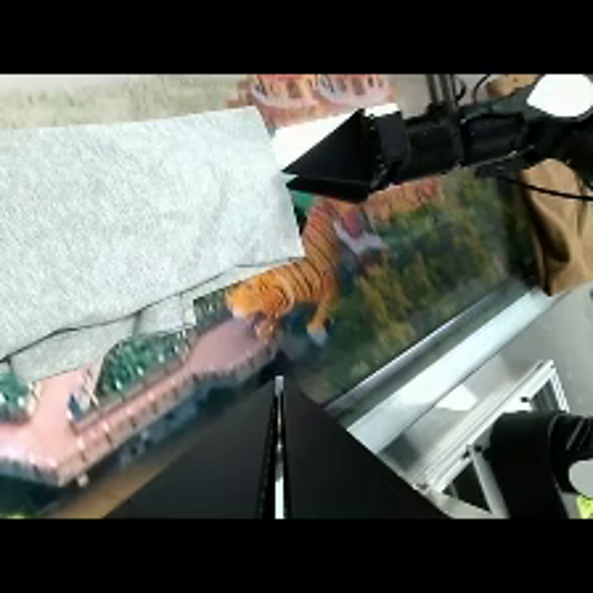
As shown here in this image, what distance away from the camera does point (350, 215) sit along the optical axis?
2.190 feet

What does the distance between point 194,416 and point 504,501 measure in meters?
0.420

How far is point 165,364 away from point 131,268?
79 millimetres

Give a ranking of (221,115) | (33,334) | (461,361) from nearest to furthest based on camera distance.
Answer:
(33,334) → (221,115) → (461,361)

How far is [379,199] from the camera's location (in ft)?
2.306

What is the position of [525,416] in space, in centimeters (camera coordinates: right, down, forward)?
(28.9, 12.8, 73.7)

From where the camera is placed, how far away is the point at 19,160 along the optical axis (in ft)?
1.432

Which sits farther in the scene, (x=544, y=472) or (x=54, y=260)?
(x=544, y=472)

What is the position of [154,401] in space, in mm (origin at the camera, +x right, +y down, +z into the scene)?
(-93, 72, 485)

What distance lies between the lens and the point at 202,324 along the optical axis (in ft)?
1.724

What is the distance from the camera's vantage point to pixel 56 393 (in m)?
0.438

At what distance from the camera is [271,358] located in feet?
1.865

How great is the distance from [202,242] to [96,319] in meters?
0.122

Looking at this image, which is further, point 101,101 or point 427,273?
point 427,273

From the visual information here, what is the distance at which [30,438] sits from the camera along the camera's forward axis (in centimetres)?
42.3

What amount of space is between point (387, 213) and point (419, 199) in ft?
0.214

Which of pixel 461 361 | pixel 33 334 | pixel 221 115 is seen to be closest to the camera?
pixel 33 334

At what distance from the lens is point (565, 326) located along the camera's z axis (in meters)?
0.957

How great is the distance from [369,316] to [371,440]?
0.127 meters

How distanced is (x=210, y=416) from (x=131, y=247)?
151 mm

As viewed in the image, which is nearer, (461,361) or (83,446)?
(83,446)

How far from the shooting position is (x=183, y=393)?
50.4 cm

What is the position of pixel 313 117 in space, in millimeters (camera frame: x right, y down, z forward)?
(38, -193, 649)
